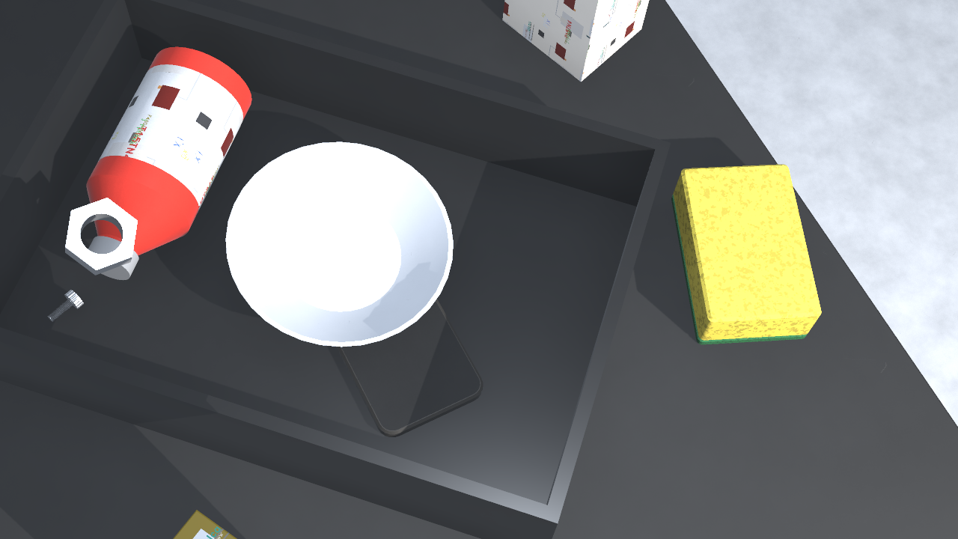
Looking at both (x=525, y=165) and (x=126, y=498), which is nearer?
(x=126, y=498)

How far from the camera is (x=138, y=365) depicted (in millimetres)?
801

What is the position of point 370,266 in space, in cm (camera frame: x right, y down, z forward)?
(-7.0, -0.2, 82.6)

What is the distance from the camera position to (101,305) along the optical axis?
2.685ft

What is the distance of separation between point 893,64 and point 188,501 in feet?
4.976

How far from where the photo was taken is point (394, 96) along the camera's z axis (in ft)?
2.789

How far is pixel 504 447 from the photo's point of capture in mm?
790

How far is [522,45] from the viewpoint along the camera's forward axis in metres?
0.935

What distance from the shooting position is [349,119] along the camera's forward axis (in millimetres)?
892

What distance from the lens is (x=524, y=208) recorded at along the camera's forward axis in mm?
869

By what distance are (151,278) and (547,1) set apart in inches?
12.84

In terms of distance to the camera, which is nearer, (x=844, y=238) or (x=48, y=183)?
(x=48, y=183)

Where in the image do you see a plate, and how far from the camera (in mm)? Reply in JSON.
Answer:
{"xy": [339, 244], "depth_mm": 829}

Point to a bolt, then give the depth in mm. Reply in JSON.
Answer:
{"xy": [66, 305], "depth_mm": 809}

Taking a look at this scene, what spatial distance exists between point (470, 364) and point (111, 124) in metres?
0.303

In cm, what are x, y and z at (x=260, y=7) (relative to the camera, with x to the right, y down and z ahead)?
(-16.0, -19.1, 93.8)

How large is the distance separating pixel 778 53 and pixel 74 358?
4.816ft

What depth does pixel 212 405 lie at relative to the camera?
716mm

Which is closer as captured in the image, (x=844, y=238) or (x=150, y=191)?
(x=150, y=191)
